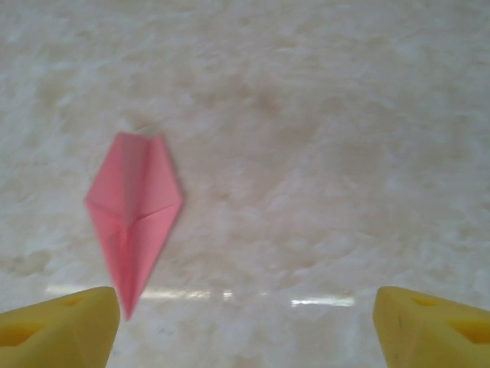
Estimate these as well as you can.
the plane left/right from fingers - 4.8 in left
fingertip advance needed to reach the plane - 8.7 in
